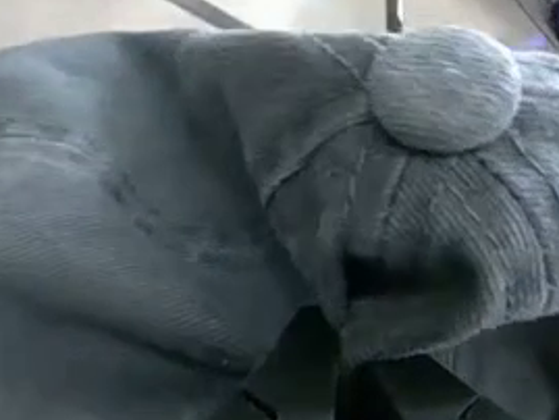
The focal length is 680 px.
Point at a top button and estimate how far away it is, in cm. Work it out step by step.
Position in the image: (445, 88)
Edges: (368, 90), (518, 90)
Apparent size = 518 − 368 = 150 px
Physical size ≈ 2.1 cm
Depth = focal length × physical size ÷ apparent size = 680 × 2.1 ÷ 150 = 9.5 cm
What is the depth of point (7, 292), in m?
0.10
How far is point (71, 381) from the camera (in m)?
0.10
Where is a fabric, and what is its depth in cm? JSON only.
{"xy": [3, 310], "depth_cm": 9.8}
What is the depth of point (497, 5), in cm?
313.9
